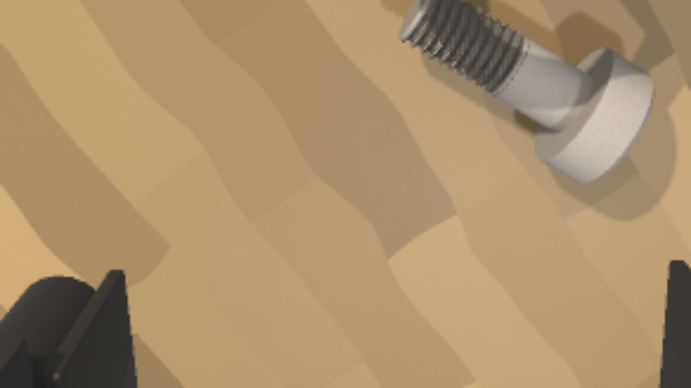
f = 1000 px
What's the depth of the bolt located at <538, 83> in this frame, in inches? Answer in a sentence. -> The camera sees the bolt located at <538, 83> at a depth of 8.8 in.
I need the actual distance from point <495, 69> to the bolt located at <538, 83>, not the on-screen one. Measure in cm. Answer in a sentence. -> In the real scene, point <495, 69> and the bolt located at <538, 83> are separated by 1.0 cm, point to point.
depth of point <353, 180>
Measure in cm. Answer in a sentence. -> From the lens, point <353, 180> is about 25.4 cm away.
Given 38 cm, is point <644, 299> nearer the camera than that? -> yep
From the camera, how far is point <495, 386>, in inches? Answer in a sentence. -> The estimated depth of point <495, 386> from the camera is 10.8 in.
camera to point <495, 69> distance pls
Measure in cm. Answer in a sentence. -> Looking through the camera, point <495, 69> is about 22.4 cm away.
